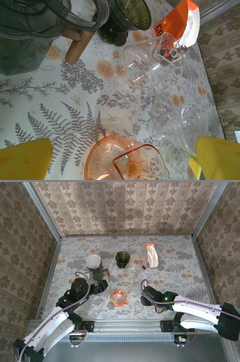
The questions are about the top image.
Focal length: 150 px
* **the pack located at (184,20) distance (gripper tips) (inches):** 16.0
